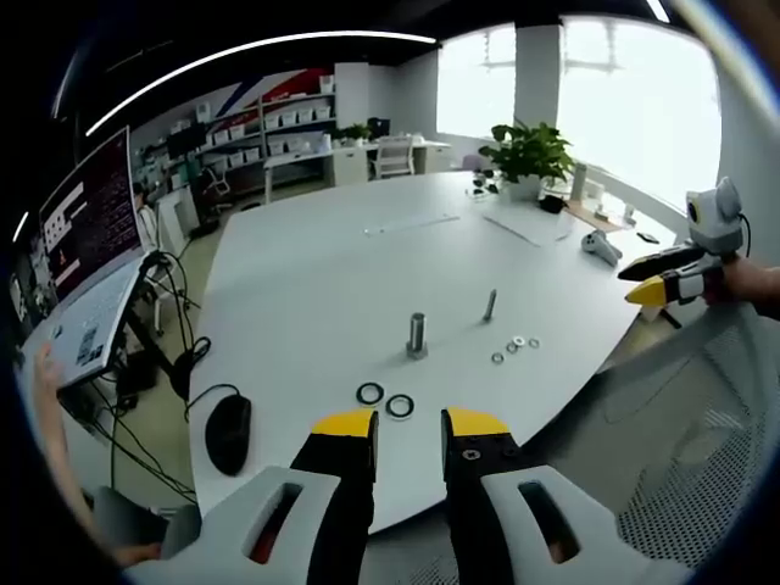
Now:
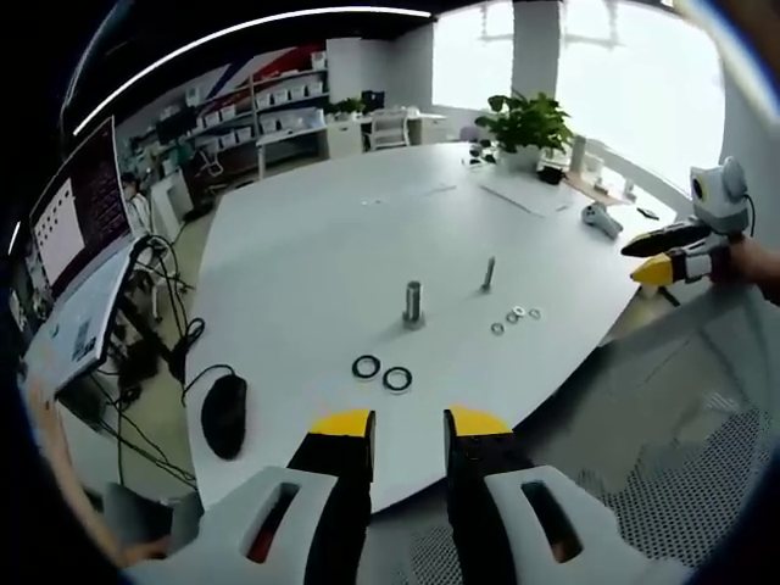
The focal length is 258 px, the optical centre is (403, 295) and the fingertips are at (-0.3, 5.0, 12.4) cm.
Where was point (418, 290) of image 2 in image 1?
[422, 321]
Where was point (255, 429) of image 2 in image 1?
[258, 448]
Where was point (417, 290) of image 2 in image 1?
[421, 321]
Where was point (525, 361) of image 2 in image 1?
[525, 389]
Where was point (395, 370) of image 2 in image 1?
[398, 398]
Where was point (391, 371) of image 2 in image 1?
[394, 398]
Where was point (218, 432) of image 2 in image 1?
[221, 448]
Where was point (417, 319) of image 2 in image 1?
[420, 349]
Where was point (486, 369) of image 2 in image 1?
[487, 397]
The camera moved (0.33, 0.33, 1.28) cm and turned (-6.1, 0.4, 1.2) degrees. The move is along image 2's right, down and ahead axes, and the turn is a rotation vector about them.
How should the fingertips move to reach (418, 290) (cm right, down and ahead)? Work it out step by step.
Match in image 1: (422, 321)
Lens distortion: small
Without the rotation = (422, 321) rotated by (6.1, -0.4, -1.2) degrees = (420, 293)
Parallax in y = 293 − 290 = 3 px, too small to triangulate
Estimated depth ≈ 31.8 cm
Right of the camera = (x − centre x) × depth / focal length = (418 − 403) × 31.8 / 258 = 1.8 cm
Down from the camera = (y − centre y) × depth / focal length = (290 − 295) × 31.8 / 258 = -0.6 cm
From the fingertips = (right, down, depth) − fingertips = (1.8, -0.6, 31.8) − (-0.3, 5.0, 12.4) = (2.1, -5.6, 19.4) cm
Would closing now pinch that exact spot? no
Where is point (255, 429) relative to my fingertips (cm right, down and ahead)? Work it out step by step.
Match in image 1: (258, 448)
Lens distortion: too large to triangulate
Estimated depth ≈ 24.4 cm
Right of the camera ≈ -18.0 cm
Down from the camera ≈ 16.3 cm
From the fingertips = (right, down, depth) − fingertips = (-18.0, 16.3, 24.4) − (-0.3, 5.0, 12.4) = (-17.7, 11.3, 12.0) cm
Would closing now pinch that exact spot? no
